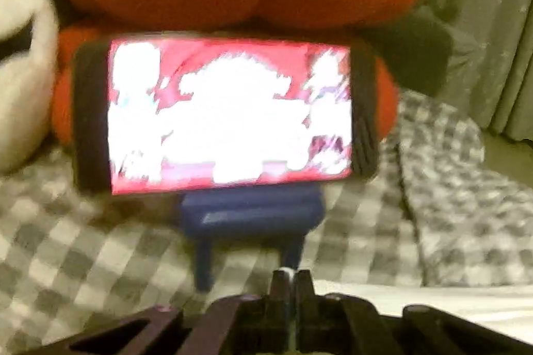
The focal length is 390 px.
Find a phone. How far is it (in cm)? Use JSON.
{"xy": [168, 111], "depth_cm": 17.6}
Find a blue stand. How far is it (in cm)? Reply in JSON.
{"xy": [283, 214], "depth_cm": 18.8}
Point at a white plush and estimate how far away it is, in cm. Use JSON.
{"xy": [7, 113], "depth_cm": 21.3}
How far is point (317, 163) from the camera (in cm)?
20.5
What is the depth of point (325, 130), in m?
0.205
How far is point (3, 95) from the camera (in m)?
0.209
